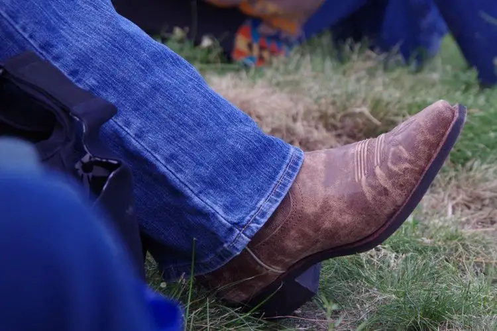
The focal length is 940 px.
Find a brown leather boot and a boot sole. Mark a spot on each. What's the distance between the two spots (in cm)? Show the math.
Brown leather boot: pixel (342, 204), depth ≈ 82.9 cm
Boot sole: pixel (365, 243), depth ≈ 83.4 cm
Difference in the image plane ≈ 4.1 cm
Depth difference = 83.4 − 82.9 = 0.5 cm
Distance = √(difference in the image plane² + depth difference²) = √(4.1² + 0.5²) = 4.1 cm
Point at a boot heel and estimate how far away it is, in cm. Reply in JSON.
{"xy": [287, 294], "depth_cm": 86.6}
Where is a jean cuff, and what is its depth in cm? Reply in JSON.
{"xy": [253, 218], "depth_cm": 80.3}
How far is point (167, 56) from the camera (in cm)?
81.4
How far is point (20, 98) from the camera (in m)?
0.75
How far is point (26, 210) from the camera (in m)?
0.51
